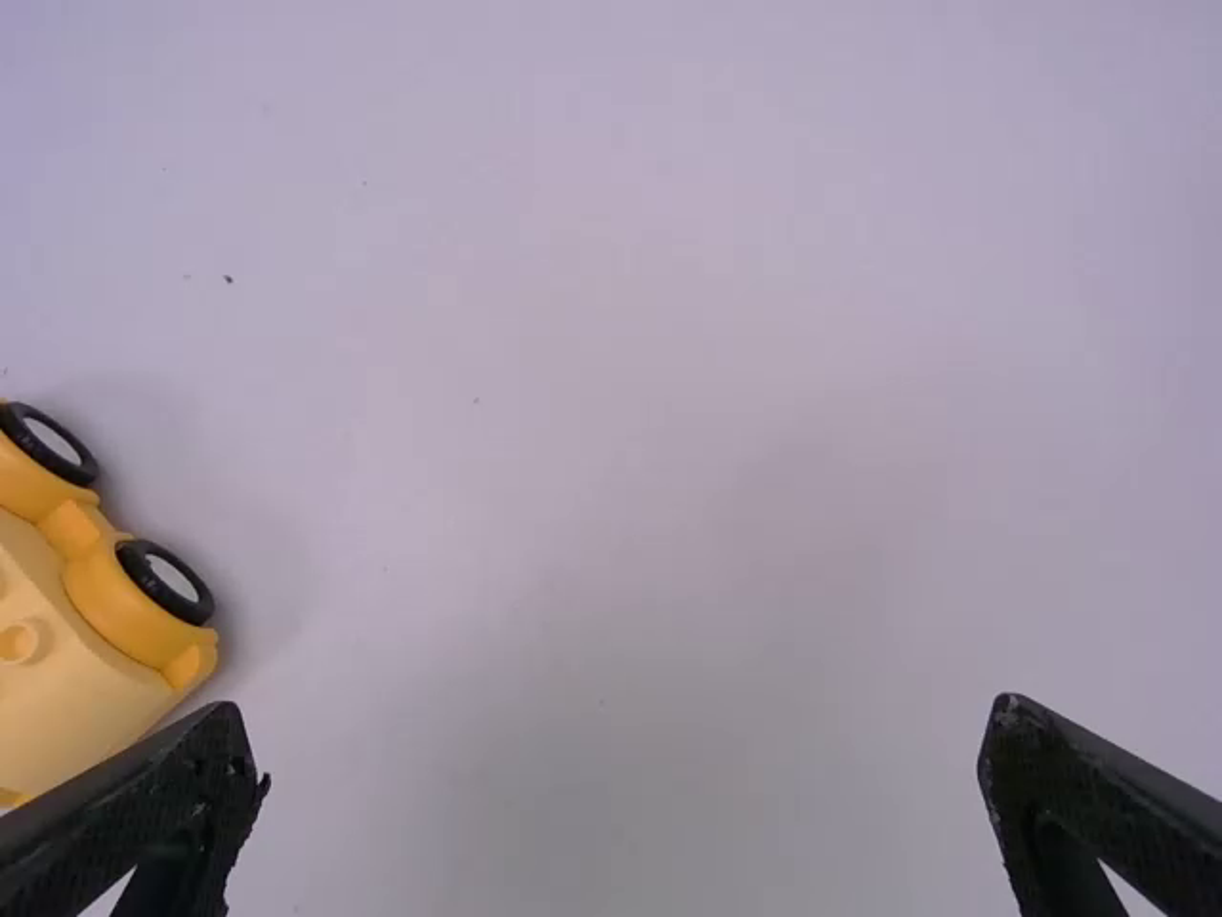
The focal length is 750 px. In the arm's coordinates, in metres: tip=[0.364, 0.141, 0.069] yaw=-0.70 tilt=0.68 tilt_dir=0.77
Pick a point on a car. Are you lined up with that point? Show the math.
Car: at (107, 640)
Where the gripper would land if lowered straight down: (591, 689)
Error right in the picture ≈ -0.108 m
Error up in the picture ≈ 0.014 m
Picture right, in the arm's axes = (cos(yaw), sin(yaw)) = (cos(-0.70), sin(-0.70)) = (0.765, -0.644)
Picture up, in the arm's axes = (-sin(yaw), cos(yaw)) = (0.644, 0.765)
Move = error right × picture right + error up × picture up = -0.108 × (0.765, -0.644) + 0.014 × (0.644, 0.765) = (-0.074, 0.080) m
Target = tip + move = (0.364, 0.141) + (-0.074, 0.080) = (0.290, 0.221) m
Distance to move = √((-0.074)² + 0.080²) = 0.109 m
Lined up (within 0.02 m)? 0.109 ≥ 0.02, so no
